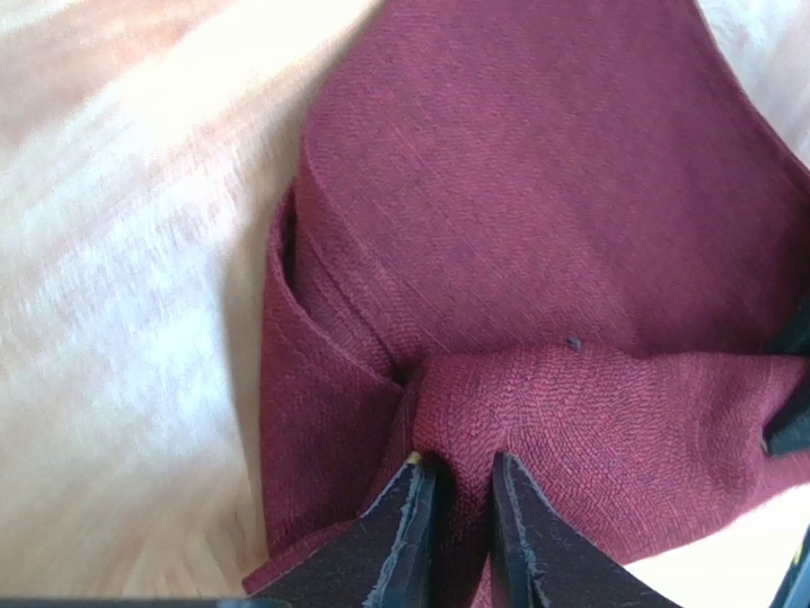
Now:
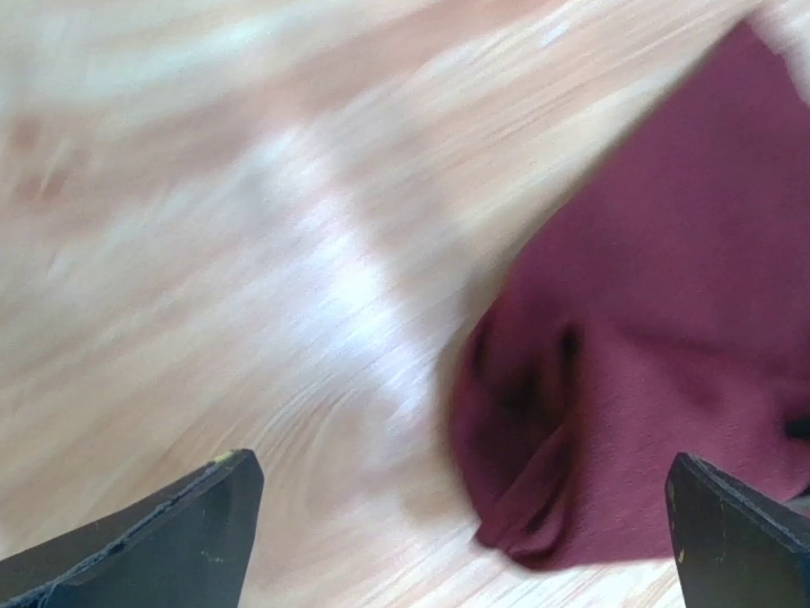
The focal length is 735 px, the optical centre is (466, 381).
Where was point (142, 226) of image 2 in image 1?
out of view
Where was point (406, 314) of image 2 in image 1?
[214, 396]
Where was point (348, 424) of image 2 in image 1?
[160, 565]
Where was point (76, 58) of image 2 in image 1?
out of view
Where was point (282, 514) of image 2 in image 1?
out of view
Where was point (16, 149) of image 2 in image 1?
out of view
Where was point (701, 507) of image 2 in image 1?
on the gripper
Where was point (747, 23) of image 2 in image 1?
out of view
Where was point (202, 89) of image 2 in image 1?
out of view
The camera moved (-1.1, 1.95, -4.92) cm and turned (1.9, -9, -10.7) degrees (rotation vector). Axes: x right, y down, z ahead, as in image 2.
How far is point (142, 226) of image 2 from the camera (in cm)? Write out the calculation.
Same point in image 1: out of view, so can't triangulate
Depth by eye ≈ 17.2 cm
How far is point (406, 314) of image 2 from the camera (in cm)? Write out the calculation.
Same point in image 1: (214, 396)
Lens distortion: small
Corrected for the turn = (214, 396) rotated by (-1.9, 9, 10.7) degrees = (336, 385)
Shift in y = 385 - 314 = 71 px
Pixels from centre = 385 - 381 = 4 px
Depth = (focal length × move down - pixels from centre × move ahead) / shift = (735 × 1.95 - 4 × (-4.92)) / 71 = (1433.25 - (-19.68)) / 71 = 1452.93 / 71 = 20.5 cm
